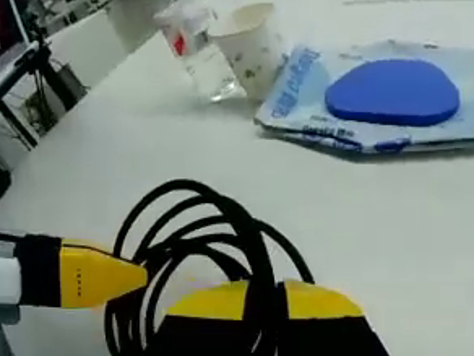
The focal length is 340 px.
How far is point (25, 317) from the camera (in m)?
0.228
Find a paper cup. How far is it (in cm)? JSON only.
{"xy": [249, 39], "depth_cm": 29.1}
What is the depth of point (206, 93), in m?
0.376
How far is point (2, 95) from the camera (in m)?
0.518
